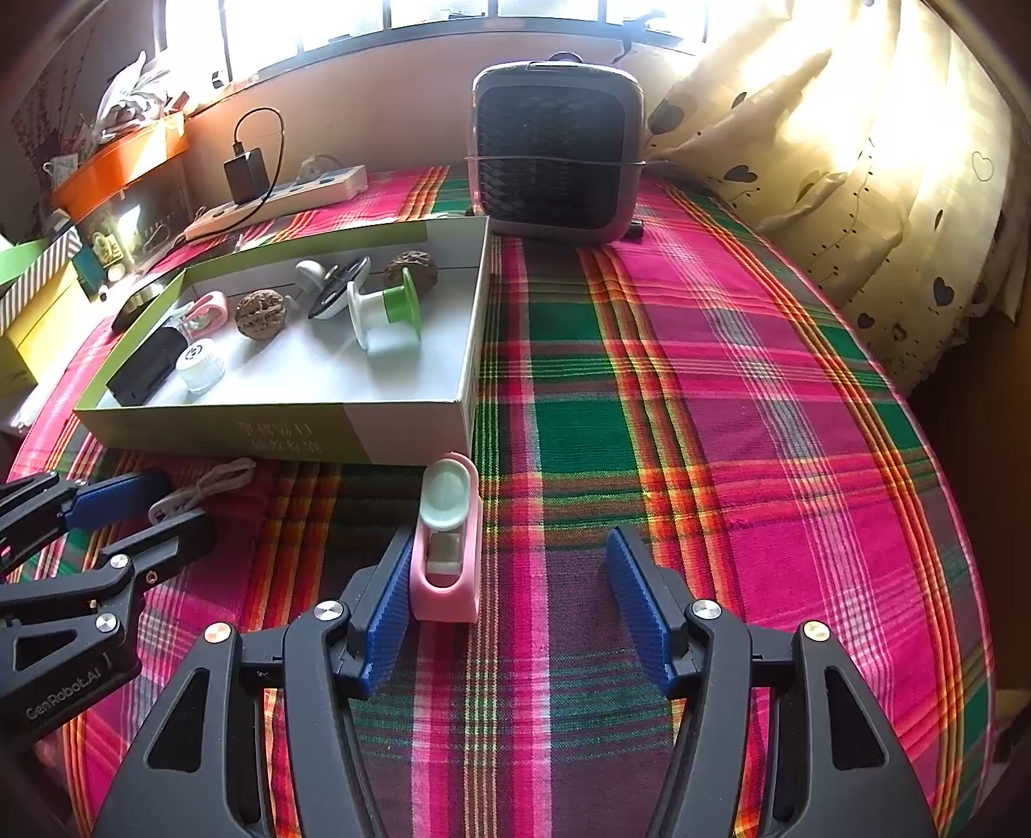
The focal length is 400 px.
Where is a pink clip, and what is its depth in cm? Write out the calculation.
Location: (449, 530)
Opposite edges: (414, 536), (481, 539)
Size in the image = √((481 - 414)² + (539 - 536)²) = 67 px
Actual size ≈ 1.8 cm
Depth = focal length · actual size / size in the image = 400 · 1.8 / 67 = 10.7 cm
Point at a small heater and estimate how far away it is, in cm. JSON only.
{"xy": [556, 140], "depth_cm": 19.6}
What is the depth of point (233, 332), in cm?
20.2
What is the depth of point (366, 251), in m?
0.216
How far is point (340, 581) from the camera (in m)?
0.116
